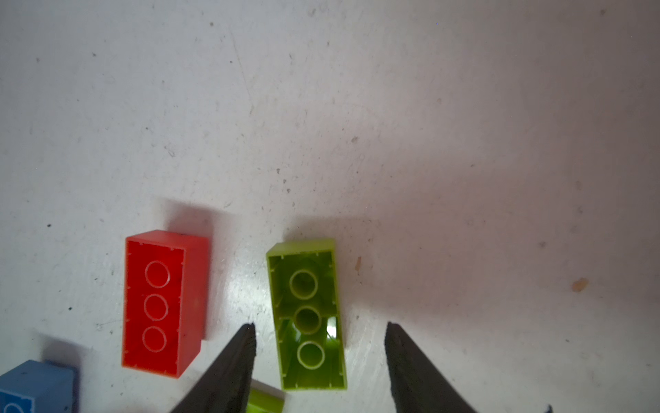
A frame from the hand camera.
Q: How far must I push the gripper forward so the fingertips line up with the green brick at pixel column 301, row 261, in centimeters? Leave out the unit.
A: 2.8
